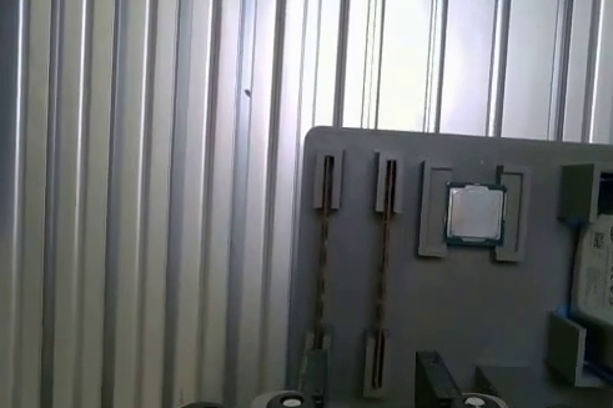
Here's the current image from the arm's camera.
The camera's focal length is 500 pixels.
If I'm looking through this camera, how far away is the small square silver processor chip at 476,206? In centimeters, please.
About 29.0 centimeters.

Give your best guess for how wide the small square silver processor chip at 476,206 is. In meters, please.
Somewhere near 0.033 meters.

